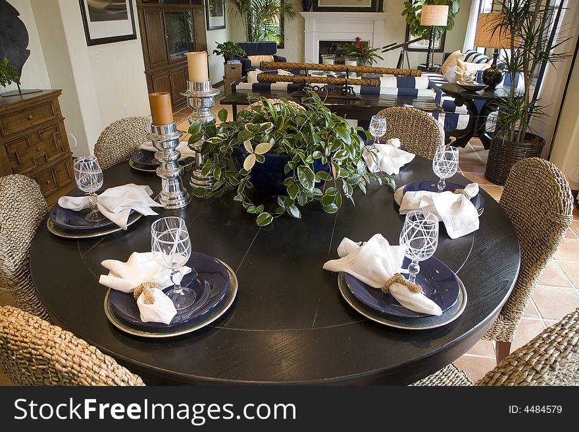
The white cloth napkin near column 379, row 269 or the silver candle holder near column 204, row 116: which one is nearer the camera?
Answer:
the white cloth napkin
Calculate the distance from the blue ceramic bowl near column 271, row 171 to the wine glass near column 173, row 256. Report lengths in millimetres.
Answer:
494 mm
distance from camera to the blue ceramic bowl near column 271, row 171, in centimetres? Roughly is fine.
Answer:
168 cm
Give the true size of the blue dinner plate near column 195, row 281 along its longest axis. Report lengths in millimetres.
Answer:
273 mm
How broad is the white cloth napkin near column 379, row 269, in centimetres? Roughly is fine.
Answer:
12 cm
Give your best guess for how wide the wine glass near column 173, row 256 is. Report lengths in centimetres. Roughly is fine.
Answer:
8 cm
